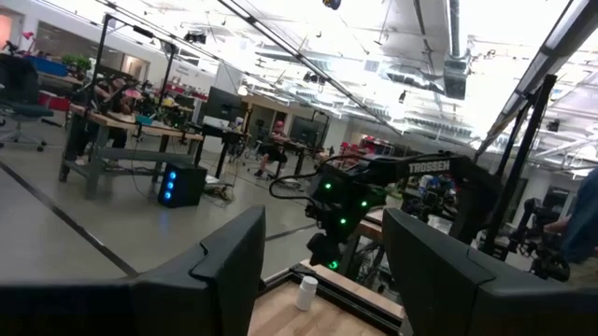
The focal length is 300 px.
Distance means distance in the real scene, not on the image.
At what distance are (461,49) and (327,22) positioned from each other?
85.51 inches

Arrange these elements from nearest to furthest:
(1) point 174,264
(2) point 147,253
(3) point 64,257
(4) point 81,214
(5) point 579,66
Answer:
1. (1) point 174,264
2. (3) point 64,257
3. (2) point 147,253
4. (4) point 81,214
5. (5) point 579,66

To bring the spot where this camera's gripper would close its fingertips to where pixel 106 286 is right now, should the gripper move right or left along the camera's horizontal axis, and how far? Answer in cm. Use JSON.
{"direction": "left", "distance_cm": 3.3}

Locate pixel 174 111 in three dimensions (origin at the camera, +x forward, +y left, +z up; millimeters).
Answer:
(3998, 1679, 783)

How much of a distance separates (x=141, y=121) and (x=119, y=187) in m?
1.010

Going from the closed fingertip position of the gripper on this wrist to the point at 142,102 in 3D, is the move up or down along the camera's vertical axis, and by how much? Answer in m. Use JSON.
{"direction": "up", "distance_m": 0.807}

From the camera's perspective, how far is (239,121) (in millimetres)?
5010

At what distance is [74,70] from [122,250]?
3.611 metres

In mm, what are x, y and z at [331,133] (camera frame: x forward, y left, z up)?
(5820, -582, 703)

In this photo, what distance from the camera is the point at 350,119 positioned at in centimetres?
586.3

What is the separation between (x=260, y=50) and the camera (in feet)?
19.081

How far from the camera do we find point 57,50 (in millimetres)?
4848

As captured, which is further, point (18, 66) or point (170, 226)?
point (18, 66)

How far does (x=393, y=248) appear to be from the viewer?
0.316 ft

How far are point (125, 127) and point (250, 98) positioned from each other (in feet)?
10.167

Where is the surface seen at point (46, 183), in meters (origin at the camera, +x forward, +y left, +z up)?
(3.211, 2.734, -0.139)

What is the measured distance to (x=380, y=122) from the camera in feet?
18.865

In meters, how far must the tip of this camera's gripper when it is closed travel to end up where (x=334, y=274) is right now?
0.916

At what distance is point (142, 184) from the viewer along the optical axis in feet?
13.623

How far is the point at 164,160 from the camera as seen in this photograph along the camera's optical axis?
3.711 metres

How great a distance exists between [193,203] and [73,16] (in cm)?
390.3

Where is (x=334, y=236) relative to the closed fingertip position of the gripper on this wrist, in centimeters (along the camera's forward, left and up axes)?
(51.3, -6.0, -11.7)

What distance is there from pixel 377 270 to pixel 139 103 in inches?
122.61

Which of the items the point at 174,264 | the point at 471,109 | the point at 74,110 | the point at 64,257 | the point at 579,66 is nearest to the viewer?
the point at 174,264

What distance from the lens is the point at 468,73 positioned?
4.745 metres

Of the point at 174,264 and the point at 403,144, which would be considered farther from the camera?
the point at 403,144

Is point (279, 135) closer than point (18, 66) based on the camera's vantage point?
No
